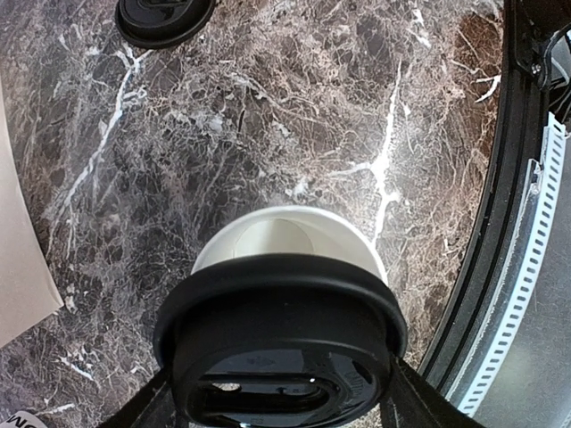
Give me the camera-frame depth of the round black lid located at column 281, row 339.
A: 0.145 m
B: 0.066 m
B: 0.066 m
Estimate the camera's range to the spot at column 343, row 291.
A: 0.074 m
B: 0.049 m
A: 0.074 m
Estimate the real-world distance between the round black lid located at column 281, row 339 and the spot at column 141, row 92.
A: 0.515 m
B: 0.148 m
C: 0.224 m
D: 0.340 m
C: 0.224 m
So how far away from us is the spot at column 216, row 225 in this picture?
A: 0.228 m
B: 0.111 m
A: 0.228 m
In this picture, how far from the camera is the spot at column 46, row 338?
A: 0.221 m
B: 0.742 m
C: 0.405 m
A: 0.221 m
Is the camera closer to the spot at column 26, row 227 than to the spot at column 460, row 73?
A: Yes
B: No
A: Yes
